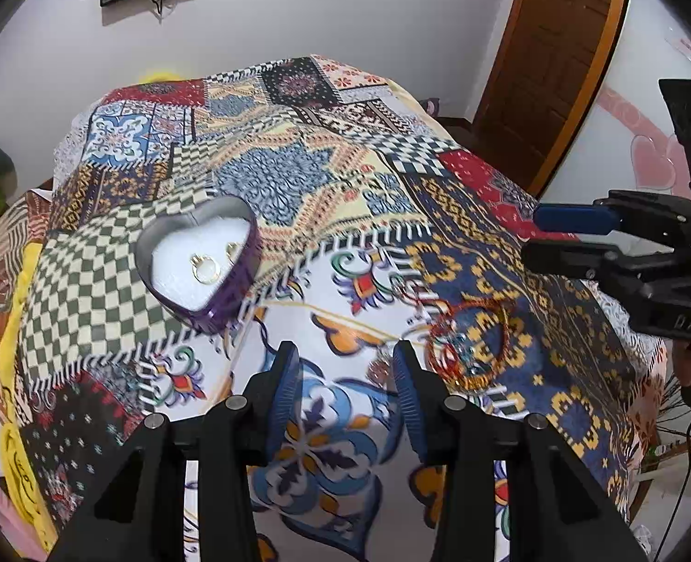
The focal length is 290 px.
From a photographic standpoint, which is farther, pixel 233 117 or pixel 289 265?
pixel 233 117

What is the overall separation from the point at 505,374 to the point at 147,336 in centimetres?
24.3

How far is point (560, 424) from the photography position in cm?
10.5

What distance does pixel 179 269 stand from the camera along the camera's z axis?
181mm

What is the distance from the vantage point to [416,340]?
0.507 ft

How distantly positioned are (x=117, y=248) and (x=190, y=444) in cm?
23.2

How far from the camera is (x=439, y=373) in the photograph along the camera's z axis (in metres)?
0.139

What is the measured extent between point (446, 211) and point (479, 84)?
2121 mm

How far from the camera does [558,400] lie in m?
0.114

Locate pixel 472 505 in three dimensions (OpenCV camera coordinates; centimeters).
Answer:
(2.6, 4.7, 4.1)

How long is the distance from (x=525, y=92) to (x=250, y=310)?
2.035 metres

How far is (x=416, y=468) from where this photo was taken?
0.105 m

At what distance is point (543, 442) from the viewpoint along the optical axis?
0.176ft

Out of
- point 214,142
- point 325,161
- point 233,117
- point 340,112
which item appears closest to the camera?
point 325,161

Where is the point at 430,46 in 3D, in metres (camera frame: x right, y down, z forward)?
(0.517, -1.426, 1.240)

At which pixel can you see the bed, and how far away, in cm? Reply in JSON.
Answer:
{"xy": [299, 174], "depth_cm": 26.1}

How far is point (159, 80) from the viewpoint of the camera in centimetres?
81.0

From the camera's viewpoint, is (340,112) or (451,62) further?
(451,62)
